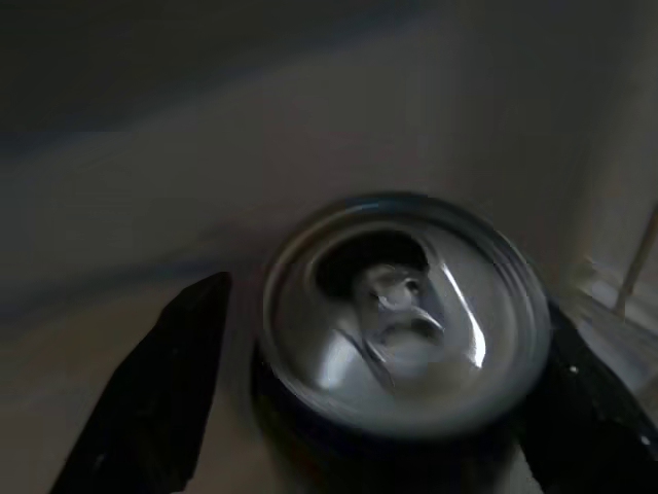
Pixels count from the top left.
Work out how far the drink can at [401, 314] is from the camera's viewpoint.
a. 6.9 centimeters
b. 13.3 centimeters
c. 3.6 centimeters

a

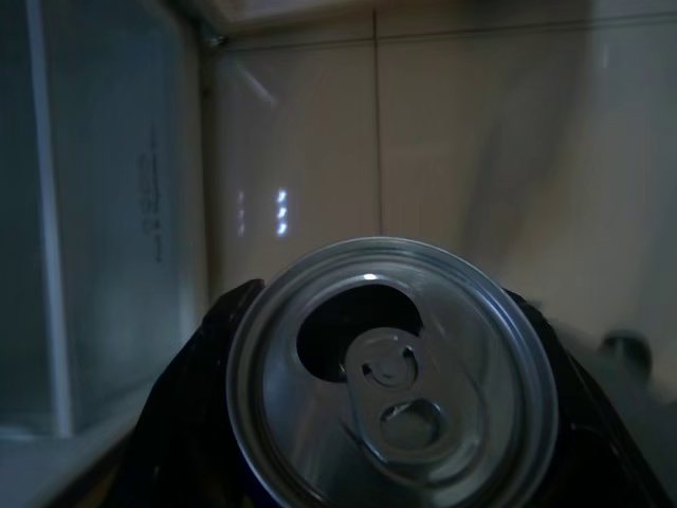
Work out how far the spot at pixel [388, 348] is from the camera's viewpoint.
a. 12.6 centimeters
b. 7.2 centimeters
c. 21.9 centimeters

b

